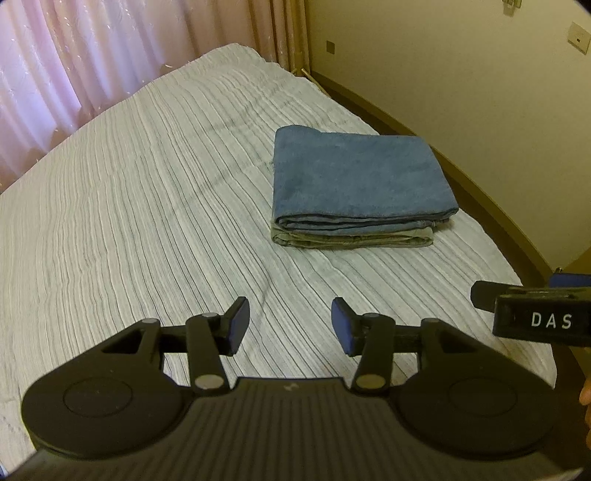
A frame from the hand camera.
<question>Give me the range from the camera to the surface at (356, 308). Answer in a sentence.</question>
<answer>Seen from the camera, the surface at (356, 308) lies at a depth of 15.5 inches.</answer>
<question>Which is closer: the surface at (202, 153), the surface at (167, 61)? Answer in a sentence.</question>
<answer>Weighing the surface at (202, 153) against the surface at (167, 61) for camera distance, the nearer is the surface at (202, 153).</answer>
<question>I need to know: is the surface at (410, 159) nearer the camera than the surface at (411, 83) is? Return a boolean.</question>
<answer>true</answer>
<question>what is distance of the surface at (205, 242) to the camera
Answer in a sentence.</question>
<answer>Looking through the camera, the surface at (205, 242) is about 18.6 inches away.</answer>
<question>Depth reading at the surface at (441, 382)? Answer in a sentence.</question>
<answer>From the viewpoint of this photo, the surface at (441, 382) is 2.2 inches away.</answer>
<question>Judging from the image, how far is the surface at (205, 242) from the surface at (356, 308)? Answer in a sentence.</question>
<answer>A string stretched from the surface at (205, 242) to the surface at (356, 308) would measure 10.9 inches.</answer>
